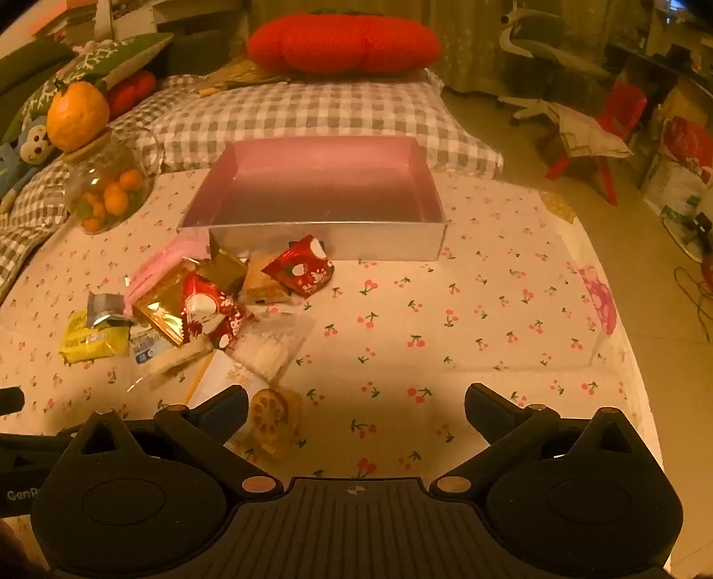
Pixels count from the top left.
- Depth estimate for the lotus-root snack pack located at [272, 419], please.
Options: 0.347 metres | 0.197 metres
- 0.197 metres
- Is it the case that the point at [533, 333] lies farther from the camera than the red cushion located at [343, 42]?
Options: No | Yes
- No
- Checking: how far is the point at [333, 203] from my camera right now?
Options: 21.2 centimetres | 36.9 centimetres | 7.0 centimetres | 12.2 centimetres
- 36.9 centimetres
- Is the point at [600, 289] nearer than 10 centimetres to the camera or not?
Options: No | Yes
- No
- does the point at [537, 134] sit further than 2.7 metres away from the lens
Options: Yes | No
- No
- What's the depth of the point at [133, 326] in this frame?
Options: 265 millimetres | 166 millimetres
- 265 millimetres
